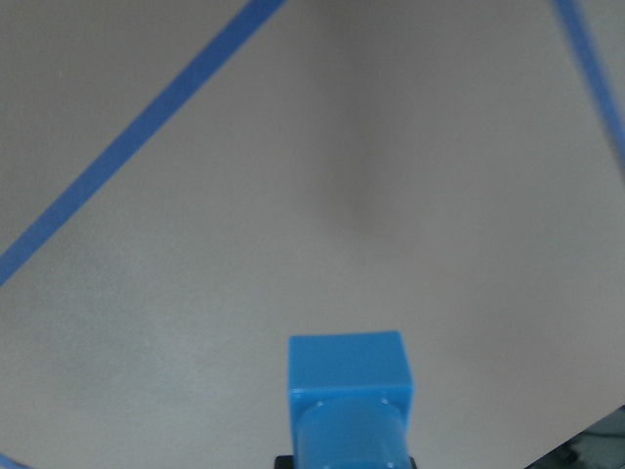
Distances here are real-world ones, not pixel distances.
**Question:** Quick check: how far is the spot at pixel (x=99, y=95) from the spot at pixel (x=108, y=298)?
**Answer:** 10.8cm

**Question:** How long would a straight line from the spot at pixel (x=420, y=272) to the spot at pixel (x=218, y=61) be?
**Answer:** 15.5cm

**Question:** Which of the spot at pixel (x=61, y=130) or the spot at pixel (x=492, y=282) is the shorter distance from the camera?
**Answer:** the spot at pixel (x=61, y=130)

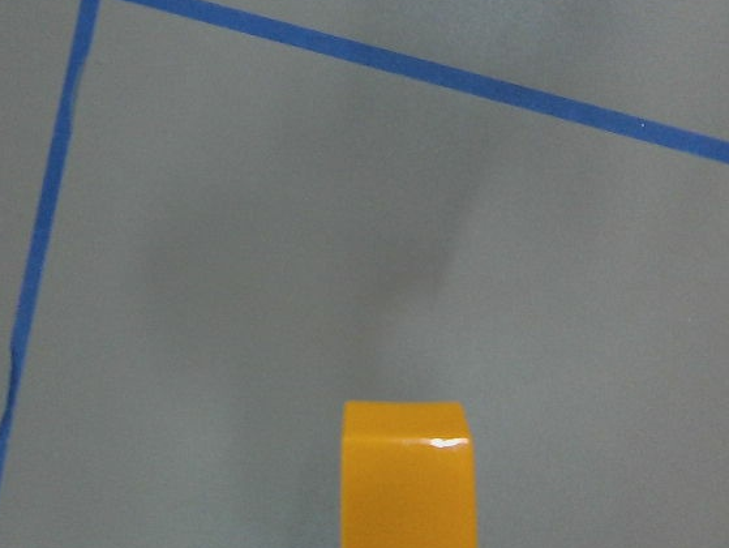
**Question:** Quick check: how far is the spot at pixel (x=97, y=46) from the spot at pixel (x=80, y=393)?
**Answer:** 18.5cm

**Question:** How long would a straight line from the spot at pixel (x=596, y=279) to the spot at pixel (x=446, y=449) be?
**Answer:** 18.0cm

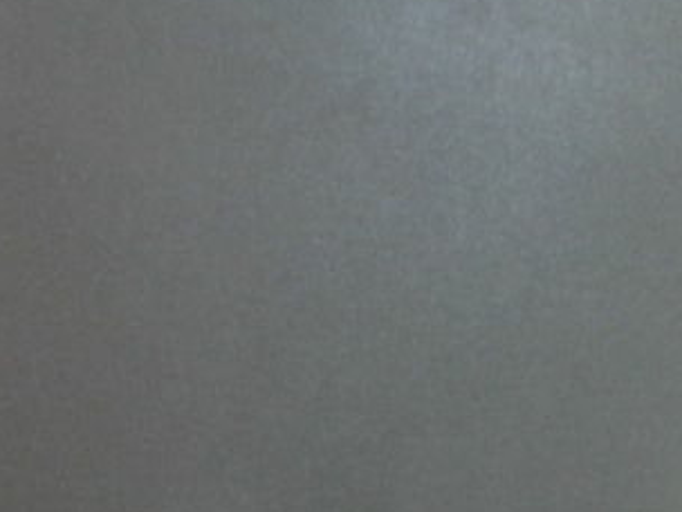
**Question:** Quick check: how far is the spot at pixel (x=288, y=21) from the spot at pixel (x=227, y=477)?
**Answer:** 9.7cm

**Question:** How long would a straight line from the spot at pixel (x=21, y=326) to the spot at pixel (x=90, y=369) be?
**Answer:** 1.7cm

